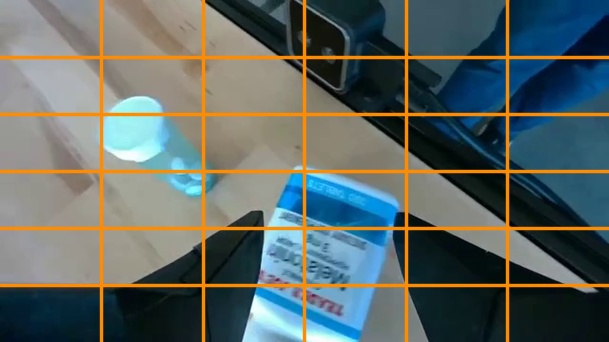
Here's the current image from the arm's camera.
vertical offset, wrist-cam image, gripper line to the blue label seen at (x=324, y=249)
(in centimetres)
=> down: 1.2 cm
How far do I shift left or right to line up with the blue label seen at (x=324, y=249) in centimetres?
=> left: 0.3 cm
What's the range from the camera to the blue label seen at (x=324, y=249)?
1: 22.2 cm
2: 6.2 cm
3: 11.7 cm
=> 3
